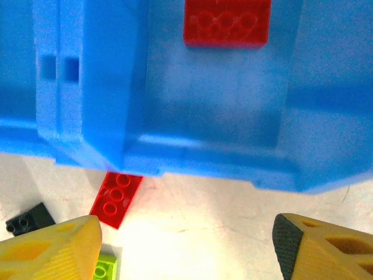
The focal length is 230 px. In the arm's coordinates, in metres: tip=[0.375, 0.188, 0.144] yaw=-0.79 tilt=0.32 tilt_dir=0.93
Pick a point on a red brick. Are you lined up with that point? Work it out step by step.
Red brick: at (116, 199)
Spot straight below the gripper: (192, 175)
Error right in the image ≈ -0.071 m
Error up in the image ≈ -0.035 m
Image right, in the arm's axes = (cos(yaw), sin(yaw)) = (cos(-0.79), sin(-0.79)) = (0.704, -0.710)
Image up, in the arm's axes = (-sin(yaw), cos(yaw)) = (0.710, 0.704)
Move = error right × image right + error up × image up = -0.071 × (0.704, -0.710) + (-0.035) × (0.710, 0.704) = (-0.075, 0.026) m
Goal = tip + move = (0.375, 0.188) + (-0.075, 0.026) = (0.300, 0.214) m
Distance to move = √((-0.075)² + 0.026²) = 0.079 m
Lined up (within 0.02 m)? 0.079 ≥ 0.02, so no
